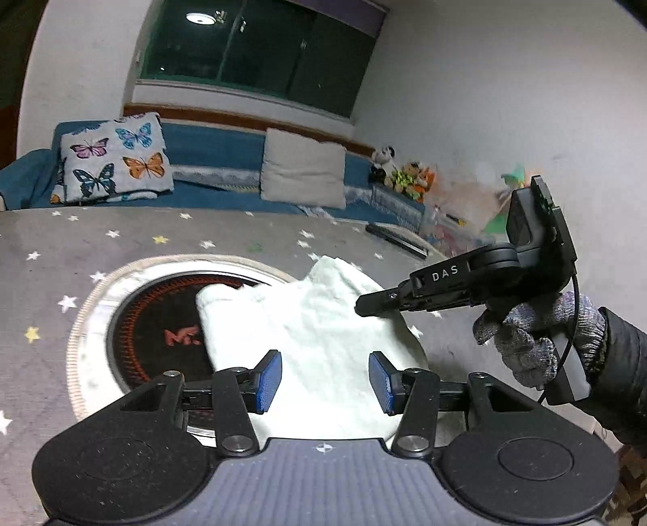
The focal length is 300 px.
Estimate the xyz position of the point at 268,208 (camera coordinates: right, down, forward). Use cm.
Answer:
(-33.5, -44.0, 167.8)

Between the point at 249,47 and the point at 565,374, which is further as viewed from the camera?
the point at 249,47

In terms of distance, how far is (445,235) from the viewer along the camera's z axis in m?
1.646

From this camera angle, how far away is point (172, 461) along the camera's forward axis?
4.9 centimetres

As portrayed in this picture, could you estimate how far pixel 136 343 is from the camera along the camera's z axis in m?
0.258

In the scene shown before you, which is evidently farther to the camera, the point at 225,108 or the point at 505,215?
the point at 225,108

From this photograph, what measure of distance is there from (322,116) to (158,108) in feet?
5.015

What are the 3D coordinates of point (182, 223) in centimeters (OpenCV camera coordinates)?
(-26.0, -10.9, 49.4)

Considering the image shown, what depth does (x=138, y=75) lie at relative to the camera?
1.595m

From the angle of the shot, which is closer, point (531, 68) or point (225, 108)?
point (531, 68)

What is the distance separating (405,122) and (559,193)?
1.414 meters

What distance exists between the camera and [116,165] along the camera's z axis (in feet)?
3.772

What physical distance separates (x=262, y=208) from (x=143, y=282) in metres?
1.379

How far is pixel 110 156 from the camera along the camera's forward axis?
3.697ft

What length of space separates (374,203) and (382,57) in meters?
1.627

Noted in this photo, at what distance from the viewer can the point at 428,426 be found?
69 mm

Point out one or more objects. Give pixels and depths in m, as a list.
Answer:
- blue sofa (218, 170): 1.726 m
- butterfly pillow (113, 158): 1.139 m
- round heater inset (154, 320): 0.294 m
- dark remote-like bar (398, 239): 0.706 m

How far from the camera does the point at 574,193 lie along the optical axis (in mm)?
1153
